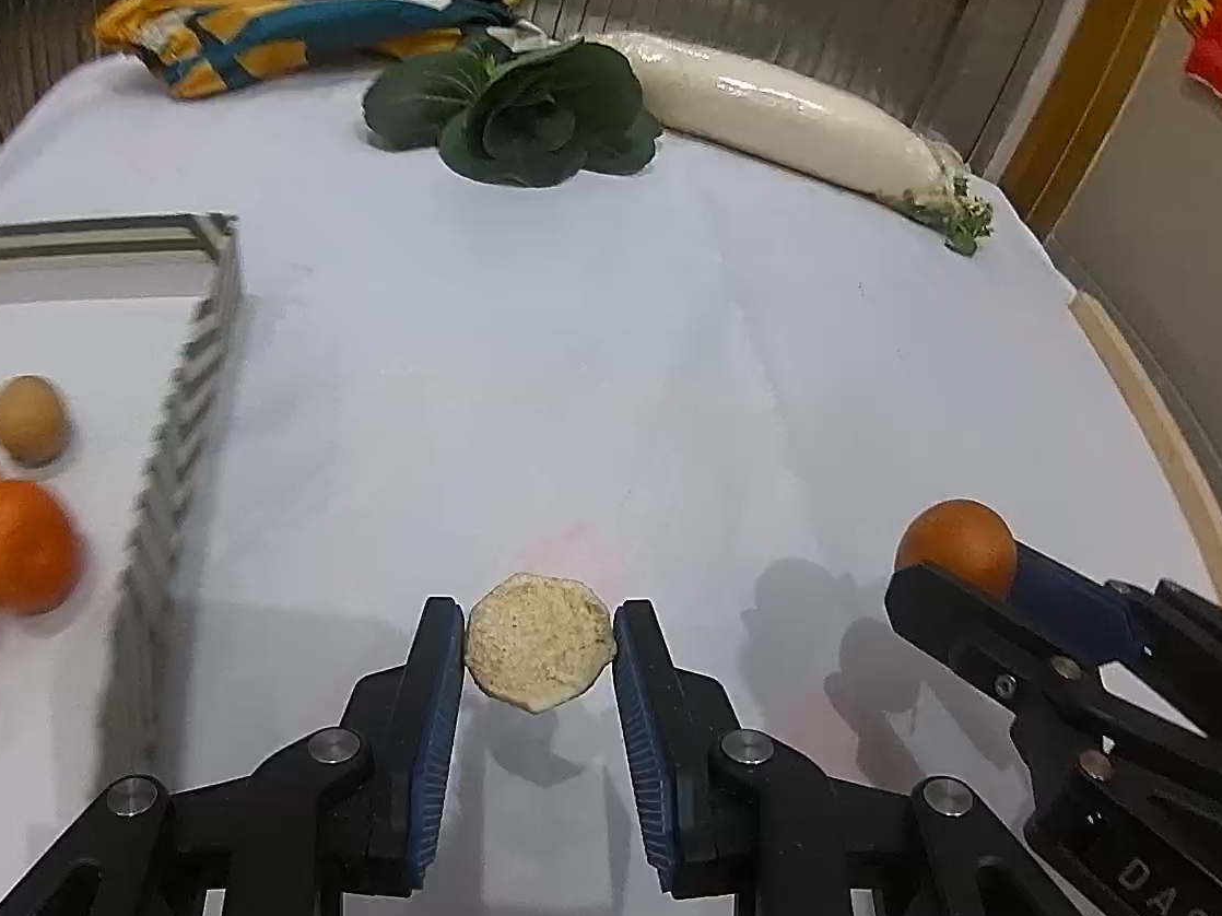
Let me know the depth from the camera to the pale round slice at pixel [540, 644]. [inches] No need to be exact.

4 in

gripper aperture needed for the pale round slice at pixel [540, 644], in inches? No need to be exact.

1 in

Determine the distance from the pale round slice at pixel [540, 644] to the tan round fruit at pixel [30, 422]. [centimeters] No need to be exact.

16 cm

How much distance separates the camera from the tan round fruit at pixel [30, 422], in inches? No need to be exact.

6 in

